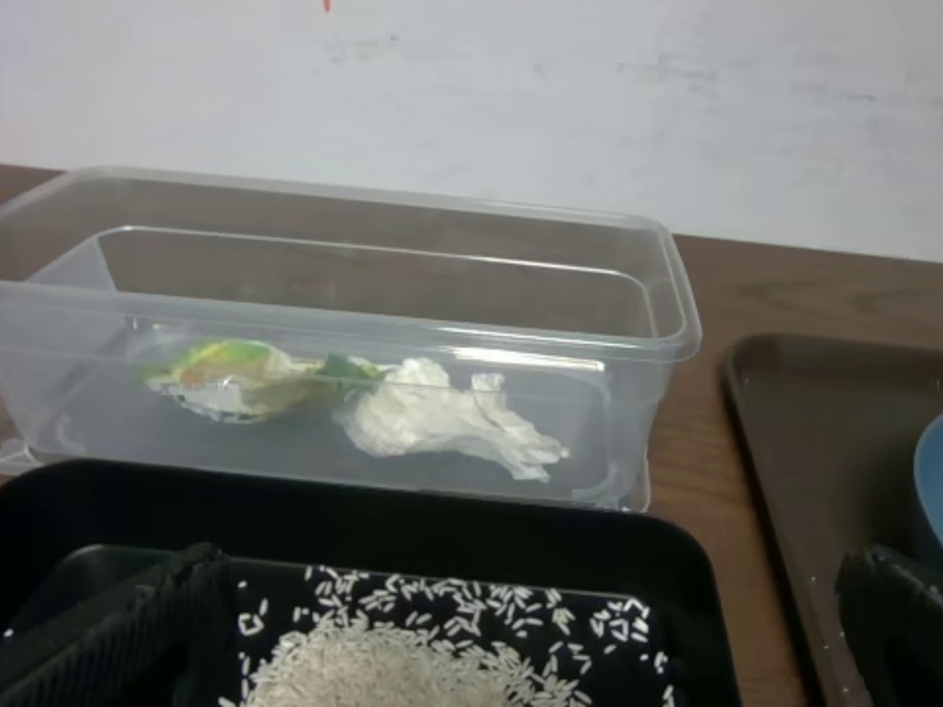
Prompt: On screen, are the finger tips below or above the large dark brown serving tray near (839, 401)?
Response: Below

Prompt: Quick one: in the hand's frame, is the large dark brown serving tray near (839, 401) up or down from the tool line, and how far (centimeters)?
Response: Down 12.5 centimetres

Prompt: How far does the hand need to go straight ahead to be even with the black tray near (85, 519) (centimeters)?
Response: About 12.8 centimetres

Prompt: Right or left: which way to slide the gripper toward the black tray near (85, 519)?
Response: Left

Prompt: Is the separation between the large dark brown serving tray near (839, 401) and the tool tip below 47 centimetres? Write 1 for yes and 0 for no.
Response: 1

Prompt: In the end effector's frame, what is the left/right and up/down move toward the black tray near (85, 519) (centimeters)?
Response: Left 18.1 centimetres, then down 10.0 centimetres

